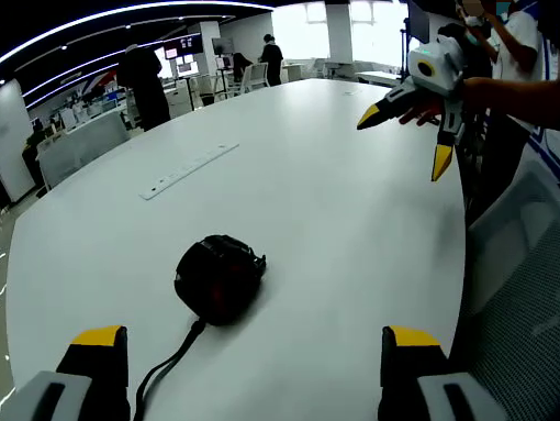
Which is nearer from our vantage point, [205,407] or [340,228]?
[205,407]

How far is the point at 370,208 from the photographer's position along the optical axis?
1.224ft

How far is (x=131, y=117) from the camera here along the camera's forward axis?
3.00 meters

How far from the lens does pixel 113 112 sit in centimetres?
81.6

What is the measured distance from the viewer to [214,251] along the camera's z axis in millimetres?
207

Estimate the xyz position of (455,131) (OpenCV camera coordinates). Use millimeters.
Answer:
(245, -114, 243)

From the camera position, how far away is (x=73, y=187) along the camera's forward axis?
1.899 ft

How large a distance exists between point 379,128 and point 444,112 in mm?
490

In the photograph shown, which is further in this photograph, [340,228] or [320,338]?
[340,228]

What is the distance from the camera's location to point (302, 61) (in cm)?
464.9

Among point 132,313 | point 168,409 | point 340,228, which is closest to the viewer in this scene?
point 168,409

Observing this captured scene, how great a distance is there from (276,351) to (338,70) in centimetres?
537.7

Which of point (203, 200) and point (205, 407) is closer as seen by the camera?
point (205, 407)

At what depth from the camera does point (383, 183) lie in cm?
43.3

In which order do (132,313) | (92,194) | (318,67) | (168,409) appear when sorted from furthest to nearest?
(318,67) → (92,194) → (132,313) → (168,409)

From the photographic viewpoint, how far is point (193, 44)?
3279 millimetres

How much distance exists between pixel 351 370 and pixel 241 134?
675 mm

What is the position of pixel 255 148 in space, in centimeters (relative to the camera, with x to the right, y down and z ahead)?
(-6.3, -16.1, 59.1)

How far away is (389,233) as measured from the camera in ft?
1.06

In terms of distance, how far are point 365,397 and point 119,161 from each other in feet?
3.00

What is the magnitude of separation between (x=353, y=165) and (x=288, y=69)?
466.3 centimetres

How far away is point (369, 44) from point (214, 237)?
18.149ft

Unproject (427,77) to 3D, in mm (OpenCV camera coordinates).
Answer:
(203, -184, 232)
